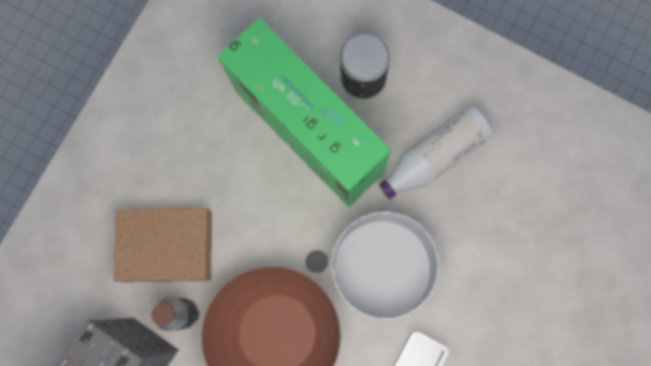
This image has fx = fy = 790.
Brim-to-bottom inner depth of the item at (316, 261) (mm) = 12
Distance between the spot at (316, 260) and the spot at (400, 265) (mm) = 131
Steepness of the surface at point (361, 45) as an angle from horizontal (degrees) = 0
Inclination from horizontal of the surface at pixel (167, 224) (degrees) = 0
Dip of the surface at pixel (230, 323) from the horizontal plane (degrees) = 57
